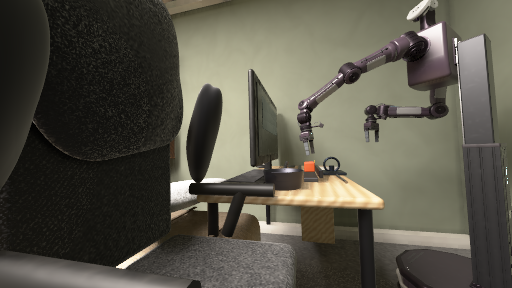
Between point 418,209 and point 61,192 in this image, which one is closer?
point 61,192

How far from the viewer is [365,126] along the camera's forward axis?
1267 mm

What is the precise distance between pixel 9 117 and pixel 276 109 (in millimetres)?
1978

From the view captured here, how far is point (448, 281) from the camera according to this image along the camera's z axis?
0.90m

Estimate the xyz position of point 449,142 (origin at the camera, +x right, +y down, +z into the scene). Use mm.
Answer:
(1871, -14, 1797)

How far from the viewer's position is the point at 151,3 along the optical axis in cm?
61.0

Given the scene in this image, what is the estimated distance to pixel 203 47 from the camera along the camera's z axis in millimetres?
2481

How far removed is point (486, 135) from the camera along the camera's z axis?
83.2 centimetres

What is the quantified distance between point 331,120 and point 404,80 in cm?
80.3

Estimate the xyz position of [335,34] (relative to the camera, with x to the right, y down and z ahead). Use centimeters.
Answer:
(89.1, -122.7, 208.2)

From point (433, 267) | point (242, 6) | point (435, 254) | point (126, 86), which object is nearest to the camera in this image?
point (126, 86)

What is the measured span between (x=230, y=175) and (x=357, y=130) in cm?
154.5

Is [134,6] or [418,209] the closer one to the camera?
[134,6]

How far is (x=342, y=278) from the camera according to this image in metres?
1.31

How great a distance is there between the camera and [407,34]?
0.91 metres

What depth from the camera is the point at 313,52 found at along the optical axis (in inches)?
84.01

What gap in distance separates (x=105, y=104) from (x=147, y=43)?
9.61 inches

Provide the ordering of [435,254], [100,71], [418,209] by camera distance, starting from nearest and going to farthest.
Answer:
[100,71], [435,254], [418,209]

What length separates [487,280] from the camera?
82.2 centimetres

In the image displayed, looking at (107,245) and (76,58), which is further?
(107,245)

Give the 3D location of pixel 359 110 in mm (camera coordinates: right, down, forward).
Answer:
(1112, -360, 1998)

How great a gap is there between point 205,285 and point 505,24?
2445 millimetres

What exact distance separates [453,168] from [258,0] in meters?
2.80
